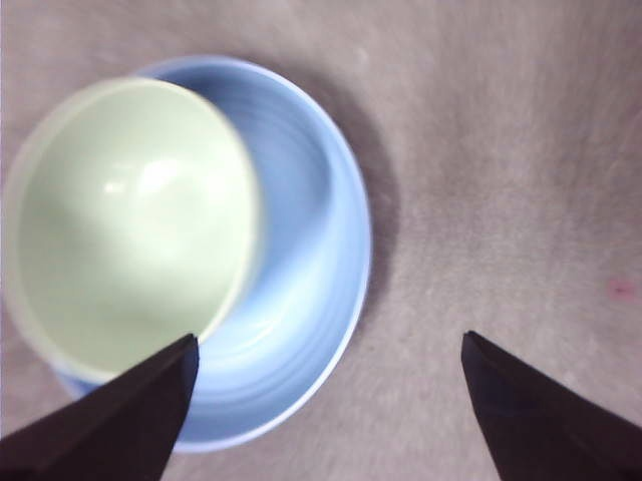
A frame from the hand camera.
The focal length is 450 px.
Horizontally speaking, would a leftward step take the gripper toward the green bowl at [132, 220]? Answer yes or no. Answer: Yes.
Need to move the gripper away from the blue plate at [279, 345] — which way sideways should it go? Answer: Right.
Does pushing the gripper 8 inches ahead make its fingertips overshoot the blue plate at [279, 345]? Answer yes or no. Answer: Yes.
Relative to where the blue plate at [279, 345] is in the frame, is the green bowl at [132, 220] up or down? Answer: Up.
